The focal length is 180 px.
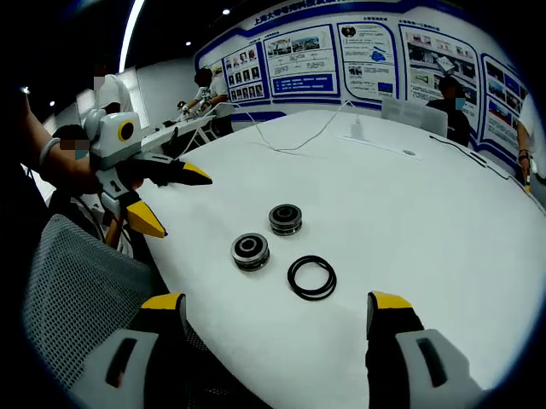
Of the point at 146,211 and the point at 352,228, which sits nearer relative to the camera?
the point at 146,211

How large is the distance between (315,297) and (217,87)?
7.994 ft

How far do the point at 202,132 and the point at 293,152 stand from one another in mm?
1853

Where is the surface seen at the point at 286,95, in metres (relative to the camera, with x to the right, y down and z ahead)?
(0.149, -1.763, 2.355)

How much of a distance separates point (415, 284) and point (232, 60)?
379.3cm

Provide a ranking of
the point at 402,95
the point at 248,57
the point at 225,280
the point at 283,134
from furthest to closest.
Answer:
1. the point at 248,57
2. the point at 402,95
3. the point at 283,134
4. the point at 225,280

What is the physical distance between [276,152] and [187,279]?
1.247 ft

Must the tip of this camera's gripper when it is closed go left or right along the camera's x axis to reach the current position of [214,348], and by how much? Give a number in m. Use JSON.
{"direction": "left", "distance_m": 0.059}

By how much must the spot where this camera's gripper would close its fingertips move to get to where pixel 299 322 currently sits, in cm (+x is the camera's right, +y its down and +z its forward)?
(1.7, 3.8, 1.1)

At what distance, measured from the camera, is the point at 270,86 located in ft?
7.89

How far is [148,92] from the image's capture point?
244.7 cm

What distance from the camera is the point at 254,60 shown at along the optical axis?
7.228 feet

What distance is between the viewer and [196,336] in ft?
0.42

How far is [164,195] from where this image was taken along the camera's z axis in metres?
0.36

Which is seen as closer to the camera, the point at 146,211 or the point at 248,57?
the point at 146,211

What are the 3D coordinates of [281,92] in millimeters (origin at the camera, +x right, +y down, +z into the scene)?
(72, -1822, 2365)

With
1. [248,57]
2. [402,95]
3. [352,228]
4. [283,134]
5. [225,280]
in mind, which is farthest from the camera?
[248,57]

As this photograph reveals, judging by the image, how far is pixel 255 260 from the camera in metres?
0.18

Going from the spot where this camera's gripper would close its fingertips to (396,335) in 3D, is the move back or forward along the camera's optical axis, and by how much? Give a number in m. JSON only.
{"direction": "back", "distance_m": 0.072}

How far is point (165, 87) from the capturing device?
2.65m

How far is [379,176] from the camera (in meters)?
0.31

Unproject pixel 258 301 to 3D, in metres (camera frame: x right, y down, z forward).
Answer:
(-0.018, 0.088, 0.158)

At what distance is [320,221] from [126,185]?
0.25 metres

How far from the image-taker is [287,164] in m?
0.39

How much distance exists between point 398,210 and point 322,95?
95.02 inches

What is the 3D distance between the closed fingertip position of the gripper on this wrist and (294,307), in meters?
0.04

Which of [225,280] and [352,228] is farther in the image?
[352,228]
